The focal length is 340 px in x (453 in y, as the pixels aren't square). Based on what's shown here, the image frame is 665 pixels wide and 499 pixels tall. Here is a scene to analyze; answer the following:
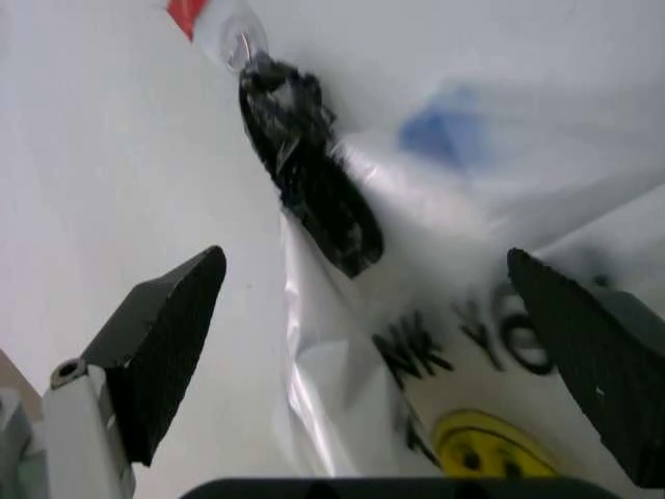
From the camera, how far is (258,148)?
0.712 ft

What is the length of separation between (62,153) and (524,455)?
1.545 ft

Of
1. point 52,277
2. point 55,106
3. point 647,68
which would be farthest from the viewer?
point 52,277

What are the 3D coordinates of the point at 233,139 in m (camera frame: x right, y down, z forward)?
(-0.073, -0.065, 0.260)

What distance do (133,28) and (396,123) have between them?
21.8cm

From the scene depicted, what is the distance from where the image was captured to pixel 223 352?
1.199ft

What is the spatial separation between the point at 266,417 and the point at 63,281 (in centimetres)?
33.8

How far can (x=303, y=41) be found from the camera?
8.28 inches

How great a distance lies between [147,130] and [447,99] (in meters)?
0.25

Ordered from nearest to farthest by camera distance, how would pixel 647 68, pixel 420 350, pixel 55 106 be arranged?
pixel 647 68 → pixel 420 350 → pixel 55 106

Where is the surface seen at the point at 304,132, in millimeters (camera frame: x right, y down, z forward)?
(-14, -53, 198)

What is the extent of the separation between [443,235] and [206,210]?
208 millimetres

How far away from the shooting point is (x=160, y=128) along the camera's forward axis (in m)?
0.29

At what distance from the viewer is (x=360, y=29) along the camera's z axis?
7.63 inches

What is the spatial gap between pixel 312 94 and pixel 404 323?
0.401 feet

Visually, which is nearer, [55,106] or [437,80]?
[437,80]

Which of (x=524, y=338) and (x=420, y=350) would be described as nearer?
(x=524, y=338)

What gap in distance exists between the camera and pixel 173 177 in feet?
1.00

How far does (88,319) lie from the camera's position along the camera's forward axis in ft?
1.58

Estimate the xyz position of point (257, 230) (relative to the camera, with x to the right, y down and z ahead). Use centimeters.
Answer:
(-5.9, -1.4, 28.2)

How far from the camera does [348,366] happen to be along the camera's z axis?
0.608ft

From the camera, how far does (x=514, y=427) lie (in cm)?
19.2

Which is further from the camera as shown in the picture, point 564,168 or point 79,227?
point 79,227
